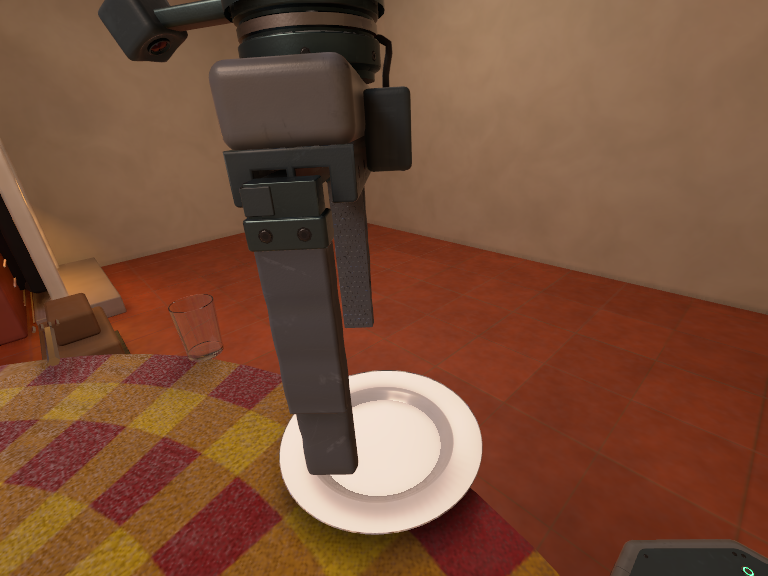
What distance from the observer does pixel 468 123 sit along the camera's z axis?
3090 mm

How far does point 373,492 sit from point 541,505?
1047 mm

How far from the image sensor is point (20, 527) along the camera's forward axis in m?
0.38

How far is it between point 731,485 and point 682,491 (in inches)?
6.62

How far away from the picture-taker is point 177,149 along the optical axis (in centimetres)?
371.6

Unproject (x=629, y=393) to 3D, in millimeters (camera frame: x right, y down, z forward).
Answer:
(1072, 461, 1596)

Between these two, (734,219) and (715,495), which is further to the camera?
(734,219)

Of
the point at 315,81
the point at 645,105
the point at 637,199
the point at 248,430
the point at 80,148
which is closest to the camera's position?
the point at 315,81

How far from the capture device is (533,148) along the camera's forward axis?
2766 millimetres

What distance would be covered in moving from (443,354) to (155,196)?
11.192 feet

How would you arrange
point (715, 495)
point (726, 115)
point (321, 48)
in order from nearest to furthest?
point (321, 48) → point (715, 495) → point (726, 115)

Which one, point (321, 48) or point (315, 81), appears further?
point (321, 48)

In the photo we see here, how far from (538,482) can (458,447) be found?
1.04 m

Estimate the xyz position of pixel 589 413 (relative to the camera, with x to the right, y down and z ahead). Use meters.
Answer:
(0.846, 0.517, 1.505)

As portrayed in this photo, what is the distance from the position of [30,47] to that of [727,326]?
17.005 ft

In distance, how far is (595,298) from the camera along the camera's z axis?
2405 mm

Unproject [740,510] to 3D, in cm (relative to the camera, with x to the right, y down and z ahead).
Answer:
(109.0, 68.0, 111.7)

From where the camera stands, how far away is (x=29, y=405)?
555mm

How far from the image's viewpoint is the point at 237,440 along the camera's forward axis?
47.0cm

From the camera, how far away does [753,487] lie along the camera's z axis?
3.874 feet

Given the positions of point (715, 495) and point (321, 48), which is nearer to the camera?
point (321, 48)

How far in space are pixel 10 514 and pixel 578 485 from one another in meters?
1.40

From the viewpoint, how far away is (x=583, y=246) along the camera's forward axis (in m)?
2.73
